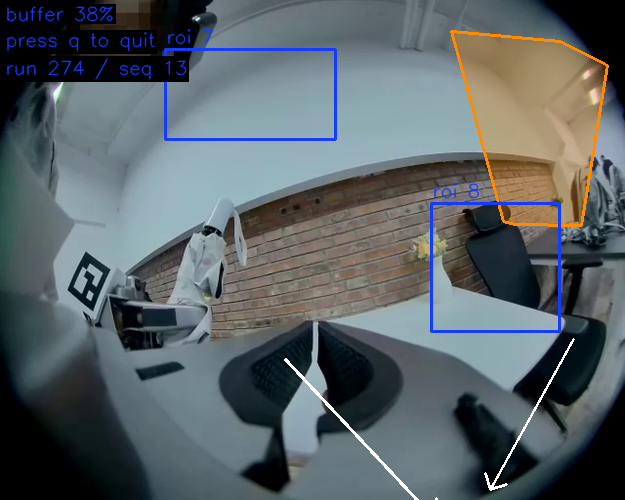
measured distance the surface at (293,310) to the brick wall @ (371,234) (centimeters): 57.3
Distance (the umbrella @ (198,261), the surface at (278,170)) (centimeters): 63.8
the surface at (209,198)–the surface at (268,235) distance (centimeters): 41.2
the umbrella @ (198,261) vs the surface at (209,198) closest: umbrella @ (198,261)
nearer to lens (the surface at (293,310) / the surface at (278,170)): surface at (278,170)
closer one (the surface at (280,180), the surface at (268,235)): surface at (280,180)
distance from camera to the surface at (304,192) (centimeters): 78.3
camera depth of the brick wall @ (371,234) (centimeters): 71.6
